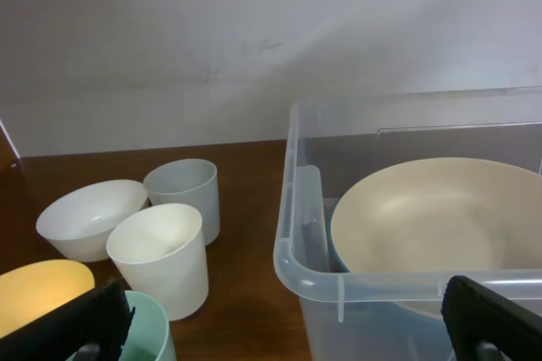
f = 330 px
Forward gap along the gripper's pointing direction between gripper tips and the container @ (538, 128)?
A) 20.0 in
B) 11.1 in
B
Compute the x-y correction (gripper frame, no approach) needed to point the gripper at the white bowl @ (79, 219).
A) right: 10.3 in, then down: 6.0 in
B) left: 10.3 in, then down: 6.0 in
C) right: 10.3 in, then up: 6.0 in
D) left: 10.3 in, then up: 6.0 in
B
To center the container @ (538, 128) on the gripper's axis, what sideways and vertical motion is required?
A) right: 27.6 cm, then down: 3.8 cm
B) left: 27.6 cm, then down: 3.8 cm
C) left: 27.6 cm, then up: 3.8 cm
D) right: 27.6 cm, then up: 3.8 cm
A
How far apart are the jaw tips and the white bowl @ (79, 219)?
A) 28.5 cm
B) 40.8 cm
B
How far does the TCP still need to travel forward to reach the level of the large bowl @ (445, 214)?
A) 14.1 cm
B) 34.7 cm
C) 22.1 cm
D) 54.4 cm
C
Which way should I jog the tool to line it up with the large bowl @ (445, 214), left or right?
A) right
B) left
A
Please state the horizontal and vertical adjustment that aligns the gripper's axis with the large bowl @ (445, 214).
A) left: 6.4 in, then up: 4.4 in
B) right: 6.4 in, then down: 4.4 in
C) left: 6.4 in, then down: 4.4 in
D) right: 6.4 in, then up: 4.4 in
B
